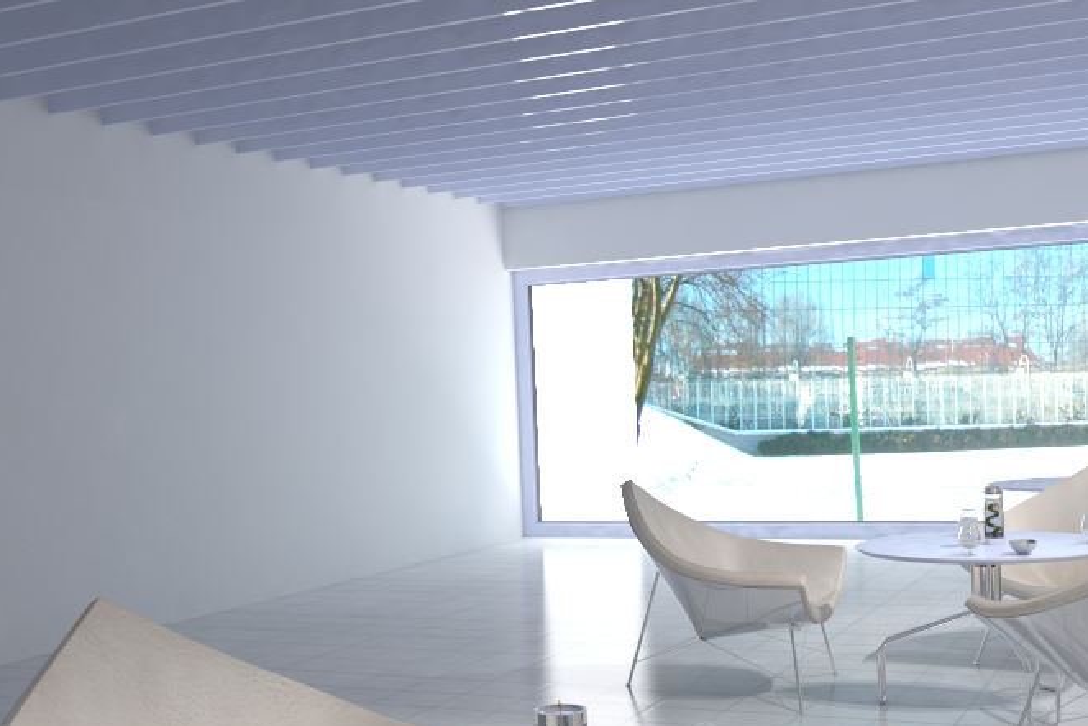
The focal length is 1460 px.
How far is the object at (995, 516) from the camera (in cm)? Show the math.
Endpoints: (994, 483), (994, 540)
Real size ≈ 18.4 cm
Apparent size = 540 - 483 = 57 px
Distance = focal length · real size / apparent size = 1460 · 18.4 / 57 = 471.3 cm
